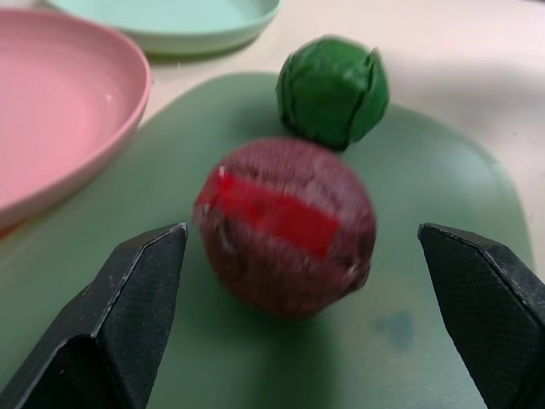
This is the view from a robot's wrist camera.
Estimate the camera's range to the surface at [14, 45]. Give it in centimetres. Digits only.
21.1
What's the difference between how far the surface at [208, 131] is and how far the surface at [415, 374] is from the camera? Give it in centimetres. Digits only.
7.3
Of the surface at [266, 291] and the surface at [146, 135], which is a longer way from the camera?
surface at [146, 135]
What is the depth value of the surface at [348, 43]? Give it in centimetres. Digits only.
16.1
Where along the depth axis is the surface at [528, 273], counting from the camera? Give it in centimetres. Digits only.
6.5
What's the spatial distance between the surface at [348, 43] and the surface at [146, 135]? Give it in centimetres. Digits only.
11.2
